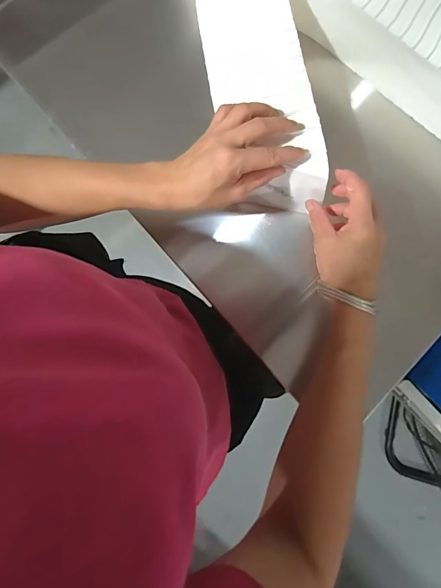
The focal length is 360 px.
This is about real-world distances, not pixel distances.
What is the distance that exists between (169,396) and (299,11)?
0.496 metres

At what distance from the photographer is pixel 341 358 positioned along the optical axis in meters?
0.347

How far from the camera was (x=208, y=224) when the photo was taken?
84.9 cm

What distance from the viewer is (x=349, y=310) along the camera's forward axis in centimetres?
34.2

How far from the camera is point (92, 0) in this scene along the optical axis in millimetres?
596

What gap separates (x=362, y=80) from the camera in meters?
0.445

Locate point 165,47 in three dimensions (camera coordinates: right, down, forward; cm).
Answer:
(-10.9, -48.8, 64.9)

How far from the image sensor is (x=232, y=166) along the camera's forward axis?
31.7 centimetres

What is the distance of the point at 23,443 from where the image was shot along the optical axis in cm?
20.9

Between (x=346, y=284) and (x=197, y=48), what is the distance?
57.6 centimetres

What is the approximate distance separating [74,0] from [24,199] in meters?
0.496

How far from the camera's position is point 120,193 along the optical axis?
1.177ft

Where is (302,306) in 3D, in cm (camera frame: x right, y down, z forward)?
(21.5, 1.7, 91.4)

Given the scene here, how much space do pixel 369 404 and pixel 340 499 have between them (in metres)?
0.154

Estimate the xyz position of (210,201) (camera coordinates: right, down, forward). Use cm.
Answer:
(-0.6, -9.3, 34.5)

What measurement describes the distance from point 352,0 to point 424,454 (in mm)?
1392

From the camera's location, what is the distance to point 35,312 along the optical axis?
0.251m

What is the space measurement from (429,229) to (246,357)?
394mm
